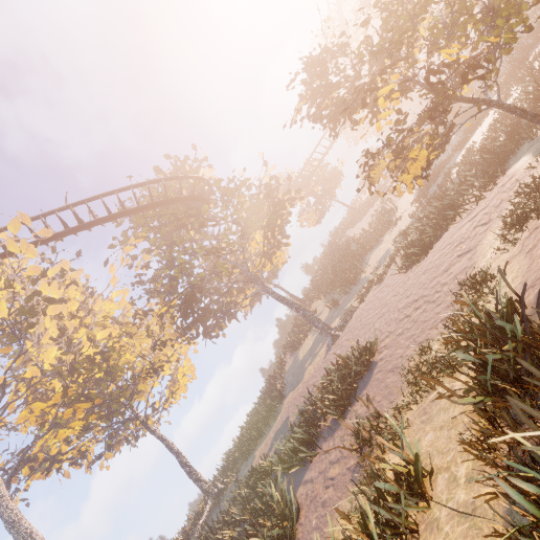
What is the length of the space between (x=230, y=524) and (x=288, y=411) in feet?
26.1

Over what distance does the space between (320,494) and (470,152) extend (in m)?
19.8

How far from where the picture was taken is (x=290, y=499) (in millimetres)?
11199

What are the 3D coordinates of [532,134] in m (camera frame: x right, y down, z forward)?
(9.38, -4.87, 12.53)

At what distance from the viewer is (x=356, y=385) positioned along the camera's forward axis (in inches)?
455

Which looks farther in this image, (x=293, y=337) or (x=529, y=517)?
(x=293, y=337)

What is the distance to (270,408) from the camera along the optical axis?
85.8 feet

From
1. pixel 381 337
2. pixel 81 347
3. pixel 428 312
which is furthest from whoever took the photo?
pixel 81 347

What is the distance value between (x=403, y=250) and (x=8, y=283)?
23095mm

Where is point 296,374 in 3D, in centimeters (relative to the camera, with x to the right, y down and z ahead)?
(220, 880, 2847)

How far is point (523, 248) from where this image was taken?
8.67 meters

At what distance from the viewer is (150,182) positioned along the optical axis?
20.3 meters

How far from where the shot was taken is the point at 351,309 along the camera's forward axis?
81.6 feet

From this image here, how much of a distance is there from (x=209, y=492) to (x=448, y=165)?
29315 millimetres

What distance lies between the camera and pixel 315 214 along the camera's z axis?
44.6 meters

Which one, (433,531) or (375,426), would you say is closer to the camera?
(433,531)

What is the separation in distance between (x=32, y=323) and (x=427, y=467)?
22916 millimetres

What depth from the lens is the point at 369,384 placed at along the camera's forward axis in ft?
37.7

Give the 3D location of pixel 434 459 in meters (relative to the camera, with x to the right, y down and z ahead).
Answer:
(2.99, 3.46, 6.27)

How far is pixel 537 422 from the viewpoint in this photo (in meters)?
4.13

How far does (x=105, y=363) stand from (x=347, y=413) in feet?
66.2

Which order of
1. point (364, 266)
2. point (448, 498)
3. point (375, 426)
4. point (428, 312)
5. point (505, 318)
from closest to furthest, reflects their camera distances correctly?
point (448, 498), point (505, 318), point (375, 426), point (428, 312), point (364, 266)

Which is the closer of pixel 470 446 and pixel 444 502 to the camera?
pixel 470 446
